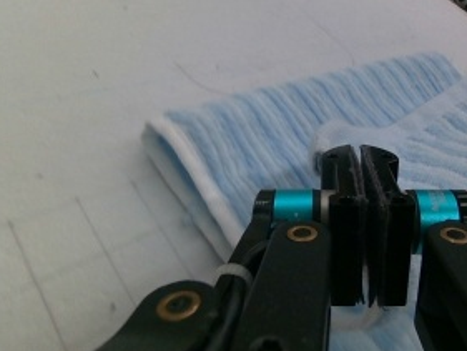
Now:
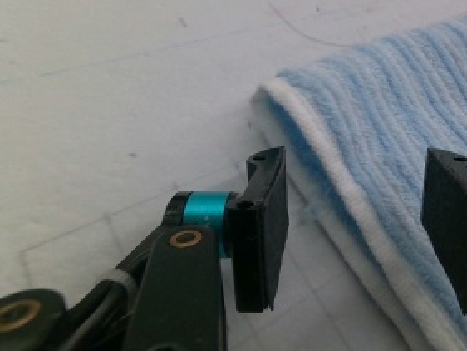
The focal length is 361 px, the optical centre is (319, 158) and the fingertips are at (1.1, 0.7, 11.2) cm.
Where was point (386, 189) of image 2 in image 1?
[248, 197]
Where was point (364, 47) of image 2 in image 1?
[240, 94]
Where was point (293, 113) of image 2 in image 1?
[171, 142]
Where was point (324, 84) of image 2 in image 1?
[198, 120]
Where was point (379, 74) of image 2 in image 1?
[249, 113]
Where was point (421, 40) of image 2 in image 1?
[288, 89]
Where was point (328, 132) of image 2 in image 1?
[199, 155]
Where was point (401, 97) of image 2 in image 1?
[269, 130]
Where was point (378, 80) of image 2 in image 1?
[247, 117]
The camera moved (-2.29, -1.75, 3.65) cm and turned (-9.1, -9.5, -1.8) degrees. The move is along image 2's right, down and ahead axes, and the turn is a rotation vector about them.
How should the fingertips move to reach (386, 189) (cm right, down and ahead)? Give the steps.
In image 1: (248, 197)
Lens distortion: small
Corrected for the turn = (248, 197) rotated by (9.1, 9.5, 1.8) degrees = (309, 138)
Parallax in x = 309 − 386 = -77 px
Pixels from centre = 309 − 319 = -10 px
Depth = (focal length × move right − pixels from centre × move ahead) ÷ parallax = (361 × (-2.29) − (-10) × 3.65) ÷ (-77) = (-826.69 − (-36.5)) ÷ (-77) = -790.19 ÷ (-77) = 10.3 cm
Right of the camera = (x − centre x) × depth ÷ focal length = (386 − 319) × 10.3 ÷ 361 = 1.9 cm
Down from the camera = (y − centre y) × depth ÷ focal length = (189 − 158) × 10.3 ÷ 361 = 0.9 cm
From the fingertips = (right, down, depth) − fingertips = (1.9, 0.9, 10.3) − (1.1, 0.7, 11.2) = (0.8, 0.2, -0.9) cm
Between the fingers? yes
